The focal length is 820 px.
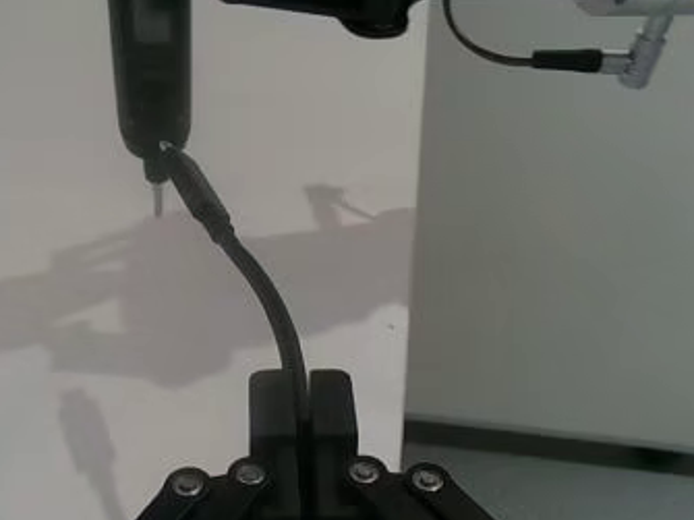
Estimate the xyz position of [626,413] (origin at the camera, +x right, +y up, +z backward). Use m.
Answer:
(0.465, -0.258, -1.387)

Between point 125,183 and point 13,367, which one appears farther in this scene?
point 125,183

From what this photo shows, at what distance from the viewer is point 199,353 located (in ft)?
1.086

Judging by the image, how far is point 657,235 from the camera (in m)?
1.131

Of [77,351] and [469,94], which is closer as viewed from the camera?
[77,351]

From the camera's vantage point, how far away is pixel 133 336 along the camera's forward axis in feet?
1.105

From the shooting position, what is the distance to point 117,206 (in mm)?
400

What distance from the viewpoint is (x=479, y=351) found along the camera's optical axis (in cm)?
130.7

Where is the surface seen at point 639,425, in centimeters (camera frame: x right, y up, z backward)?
(49.3, -28.3, -140.6)

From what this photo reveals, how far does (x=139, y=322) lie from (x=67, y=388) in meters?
0.044

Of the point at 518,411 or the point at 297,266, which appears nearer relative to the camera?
the point at 297,266

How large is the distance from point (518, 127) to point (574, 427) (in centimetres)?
62.2

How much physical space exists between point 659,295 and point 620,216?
16.5 centimetres

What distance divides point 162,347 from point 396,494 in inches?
8.19

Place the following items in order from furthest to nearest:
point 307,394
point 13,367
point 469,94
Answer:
point 469,94, point 13,367, point 307,394

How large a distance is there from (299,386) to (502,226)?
993mm

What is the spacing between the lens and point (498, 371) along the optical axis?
4.392 ft

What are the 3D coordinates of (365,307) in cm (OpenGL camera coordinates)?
(0.7, -2.1, -35.3)

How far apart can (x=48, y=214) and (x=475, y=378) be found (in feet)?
3.422

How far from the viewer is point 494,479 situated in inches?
56.98

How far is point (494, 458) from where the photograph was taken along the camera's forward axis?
148.4 cm

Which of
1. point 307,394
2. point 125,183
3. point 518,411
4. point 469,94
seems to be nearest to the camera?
point 307,394

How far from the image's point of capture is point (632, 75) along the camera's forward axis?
34.2cm
